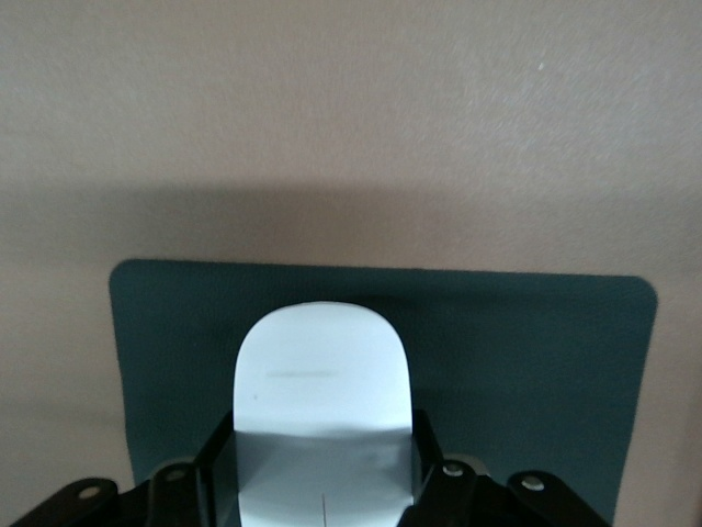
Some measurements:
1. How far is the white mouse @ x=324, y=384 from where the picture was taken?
13.9cm
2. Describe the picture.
A smooth white object with a rounded end, probably a computer mouse, sits between black gripper fingers over a dark green mat on a beige surface.
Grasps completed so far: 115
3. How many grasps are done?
115 grasps have been completed.
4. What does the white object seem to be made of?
It seems to be made of smooth plastic.
